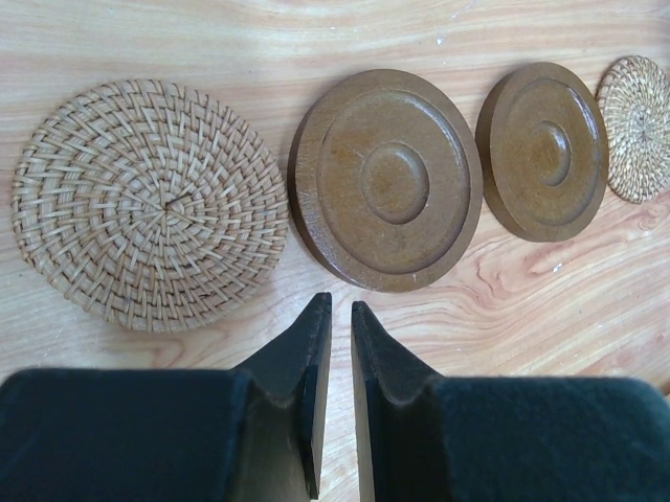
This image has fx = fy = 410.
<question>camera to the spot at pixel column 482, row 336 distance pls</question>
<answer>~244 mm</answer>
<question>What's the distance to the spot at pixel column 319, row 352 from the camera position?</question>
<answer>~103 mm</answer>
<question>Is the spot at pixel column 383, row 18 nearer to the point the photo was taken from than the spot at pixel column 630, row 361? (Y/N)</question>
<answer>Y</answer>
